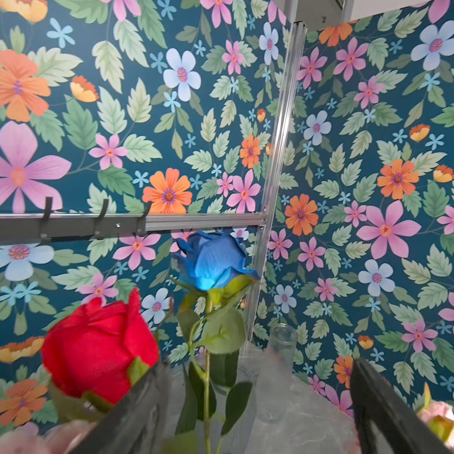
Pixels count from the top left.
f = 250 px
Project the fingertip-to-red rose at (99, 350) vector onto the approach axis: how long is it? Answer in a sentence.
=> The axial distance from the jaws to the red rose at (99, 350) is 0.021 m.
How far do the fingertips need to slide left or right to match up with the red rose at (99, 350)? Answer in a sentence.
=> Seen from the wrist camera, the red rose at (99, 350) is offset from the fingertips by 0.075 m left.
